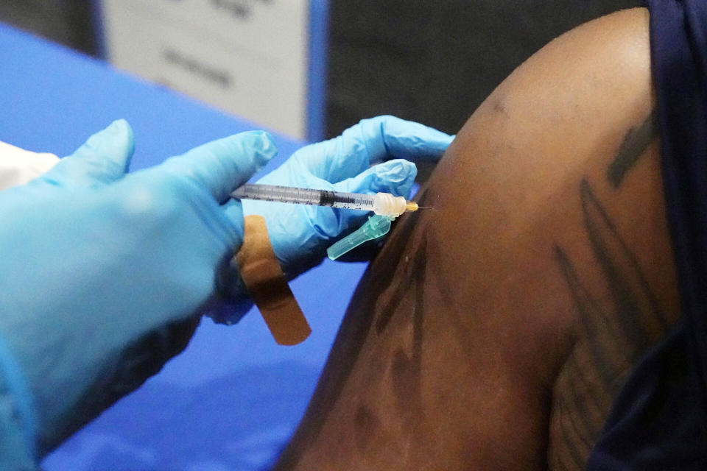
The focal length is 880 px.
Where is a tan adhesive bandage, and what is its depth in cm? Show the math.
Position in the image: (269, 283)
Edge pixels: (243, 218), (294, 344)
Span in pixels = √((294 - 243)² + (344 - 218)²) = 136 px
Actual span ≈ 6.5 cm
Depth = focal length · actual span / span in pixels = 880 · 6.5 / 136 = 42.1 cm
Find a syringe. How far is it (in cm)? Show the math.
Position in the image: (328, 198)
Edge pixels: (230, 193), (422, 207)
Span in pixels = √((422 - 230)² + (207 - 193)²) = 193 px
Actual span ≈ 9.3 cm
Depth = focal length · actual span / span in pixels = 880 · 9.3 / 193 = 42.4 cm
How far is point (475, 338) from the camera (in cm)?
39.9
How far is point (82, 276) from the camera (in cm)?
37.3
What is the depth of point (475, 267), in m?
0.39
